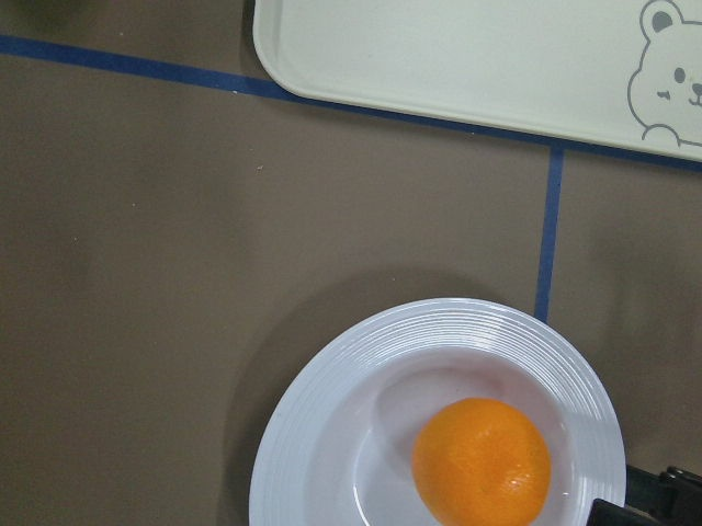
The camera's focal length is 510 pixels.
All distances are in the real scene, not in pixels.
Query: How far is the point at column 663, row 48 located from the point at column 507, row 299?
Result: 20.8 cm.
Query: Which is farther away in this picture, the point at column 9, row 100 or the point at column 663, row 48?
Result: The point at column 663, row 48.
Query: distance from the point at column 271, row 133 to the point at column 9, row 100?
Result: 14.2 cm.
Query: Does the camera see the point at column 176, row 101 at a greater distance than the point at column 586, row 170?
Result: No.
Query: What distance separates the point at column 351, row 473 from the camera?
Result: 29.8 cm.
Query: How far back from the lens is the point at column 271, row 133?
Result: 30.3 cm.
